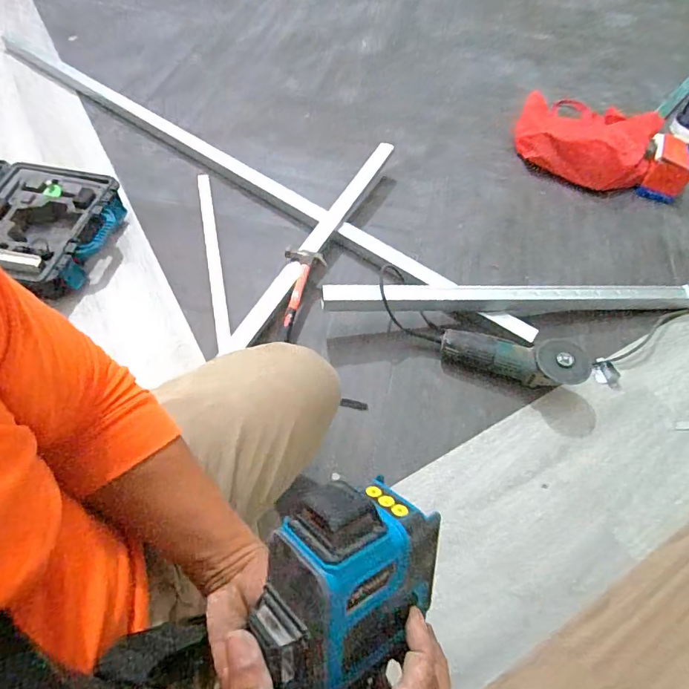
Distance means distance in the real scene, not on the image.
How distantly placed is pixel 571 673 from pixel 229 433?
60.8cm

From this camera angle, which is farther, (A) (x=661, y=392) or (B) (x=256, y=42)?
(B) (x=256, y=42)

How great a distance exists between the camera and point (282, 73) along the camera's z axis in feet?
5.11

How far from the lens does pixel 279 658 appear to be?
25.0 centimetres

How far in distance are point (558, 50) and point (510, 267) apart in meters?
1.03

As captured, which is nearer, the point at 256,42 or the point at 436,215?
the point at 436,215

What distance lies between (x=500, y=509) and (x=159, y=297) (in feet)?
2.56

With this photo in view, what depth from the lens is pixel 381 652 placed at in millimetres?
296

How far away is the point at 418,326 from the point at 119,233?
28.56 inches

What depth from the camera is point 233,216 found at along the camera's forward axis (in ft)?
3.77

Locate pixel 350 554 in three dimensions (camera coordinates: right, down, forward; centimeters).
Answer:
(0.3, 11.7, 25.5)

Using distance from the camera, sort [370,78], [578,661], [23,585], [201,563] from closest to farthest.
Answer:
[23,585] < [201,563] < [578,661] < [370,78]

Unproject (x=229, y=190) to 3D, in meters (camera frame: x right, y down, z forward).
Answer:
(-0.293, -0.394, 1.171)

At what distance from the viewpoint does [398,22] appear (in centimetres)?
168.1

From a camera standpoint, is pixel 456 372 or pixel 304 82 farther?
pixel 304 82

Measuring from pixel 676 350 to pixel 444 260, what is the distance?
0.52 metres

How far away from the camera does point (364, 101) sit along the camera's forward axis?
1475 millimetres

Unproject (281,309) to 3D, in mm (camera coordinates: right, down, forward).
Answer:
(-133, -74, 960)

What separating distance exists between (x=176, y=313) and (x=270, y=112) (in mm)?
902

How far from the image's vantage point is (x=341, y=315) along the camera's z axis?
976 millimetres

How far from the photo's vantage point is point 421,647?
276 millimetres

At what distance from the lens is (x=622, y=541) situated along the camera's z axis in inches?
29.37

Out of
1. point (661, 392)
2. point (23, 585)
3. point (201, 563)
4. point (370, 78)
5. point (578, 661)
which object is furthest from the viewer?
point (370, 78)
